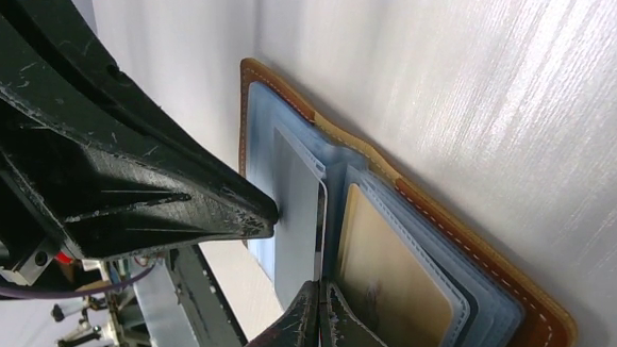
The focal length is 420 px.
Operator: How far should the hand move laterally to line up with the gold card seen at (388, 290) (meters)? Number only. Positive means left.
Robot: -0.020
